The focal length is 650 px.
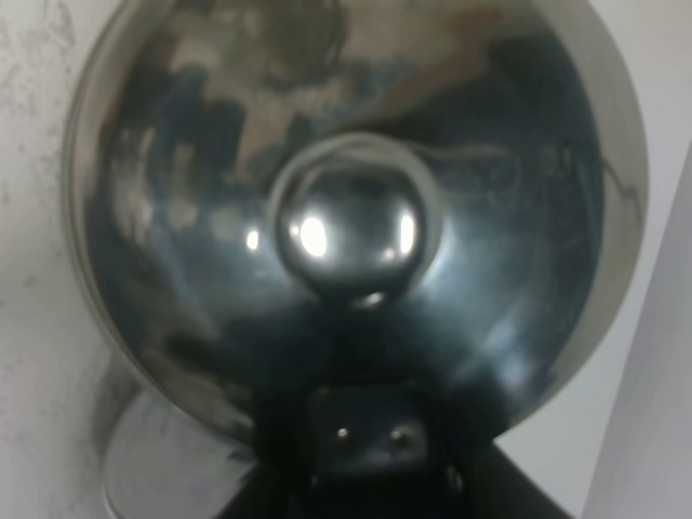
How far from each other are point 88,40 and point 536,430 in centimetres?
40.6

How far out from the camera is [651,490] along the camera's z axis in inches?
23.37

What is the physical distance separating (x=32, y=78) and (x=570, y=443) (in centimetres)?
48.7

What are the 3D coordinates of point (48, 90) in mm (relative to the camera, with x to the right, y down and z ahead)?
(-74, -44, 165)

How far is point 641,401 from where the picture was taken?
0.594 metres

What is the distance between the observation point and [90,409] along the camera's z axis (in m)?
0.209

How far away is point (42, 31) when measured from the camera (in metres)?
0.160

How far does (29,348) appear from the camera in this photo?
0.189m

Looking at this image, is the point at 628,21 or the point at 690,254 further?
the point at 690,254

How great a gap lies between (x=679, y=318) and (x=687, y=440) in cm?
11.0

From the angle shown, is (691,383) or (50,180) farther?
(691,383)

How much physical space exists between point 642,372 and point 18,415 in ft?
1.713

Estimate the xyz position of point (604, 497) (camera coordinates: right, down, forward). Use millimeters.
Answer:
(248, 223, 626)

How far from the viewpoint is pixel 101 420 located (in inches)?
8.39

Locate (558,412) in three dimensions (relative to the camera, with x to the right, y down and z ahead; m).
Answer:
(0.158, 0.110, 0.485)

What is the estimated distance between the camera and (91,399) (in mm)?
208

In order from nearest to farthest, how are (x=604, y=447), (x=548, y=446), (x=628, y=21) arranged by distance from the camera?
1. (x=628, y=21)
2. (x=548, y=446)
3. (x=604, y=447)

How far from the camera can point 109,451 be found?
21.8 centimetres

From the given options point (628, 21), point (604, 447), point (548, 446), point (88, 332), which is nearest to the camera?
point (88, 332)

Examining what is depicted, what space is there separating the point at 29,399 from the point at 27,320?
0.026 m

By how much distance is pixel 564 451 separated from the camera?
528 millimetres

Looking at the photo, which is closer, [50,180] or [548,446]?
[50,180]

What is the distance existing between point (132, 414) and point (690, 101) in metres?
0.388
